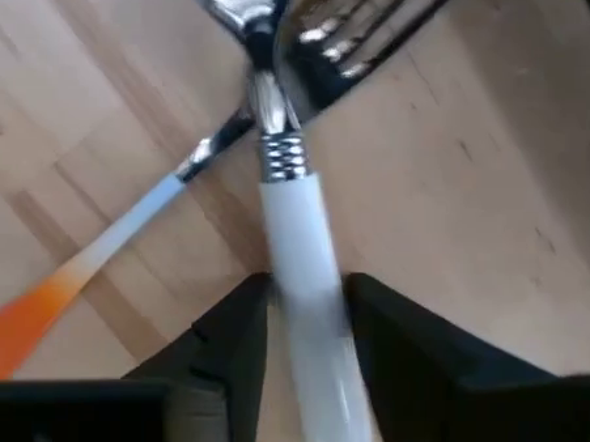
Tell me how far into the scene the white-handled metal utensil at [293, 263] sits, measured from the camera. around 10.0 centimetres
What depth would a depth sensor at the camera report for the spot at pixel [277, 198]? around 9.8 centimetres
What is the distance between the camera and the spot at pixel [177, 7]? around 9.5 centimetres
Would you say the spot at pixel [249, 166] or the spot at pixel [448, 375] is farther from the camera? the spot at pixel [249, 166]
